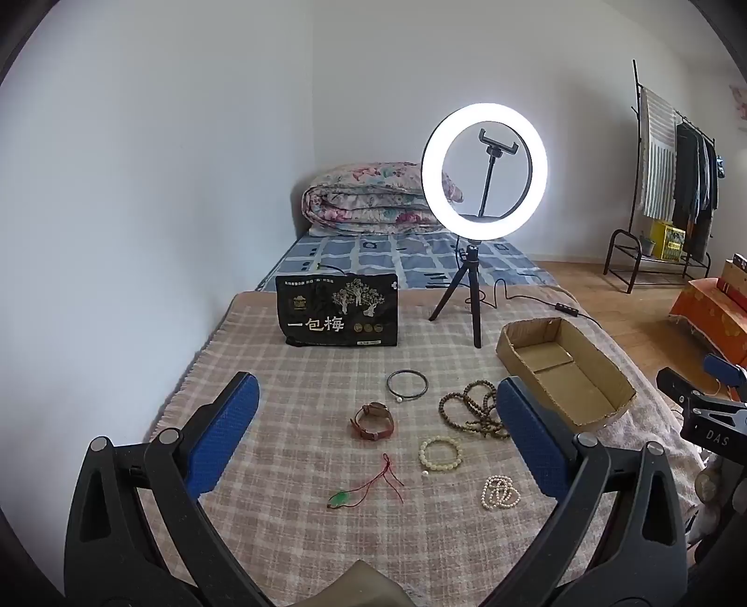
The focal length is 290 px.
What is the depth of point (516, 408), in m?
0.087
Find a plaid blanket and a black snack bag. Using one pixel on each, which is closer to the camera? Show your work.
Plaid blanket: at (444, 519), depth: about 25.7 cm
Black snack bag: at (322, 308), depth: about 54.8 cm
Comparison: 25.7 < 54.8
Closer: plaid blanket
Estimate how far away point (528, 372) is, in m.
0.396
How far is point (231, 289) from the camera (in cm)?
70.9
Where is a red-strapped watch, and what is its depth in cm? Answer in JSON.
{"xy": [377, 409], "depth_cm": 40.8}
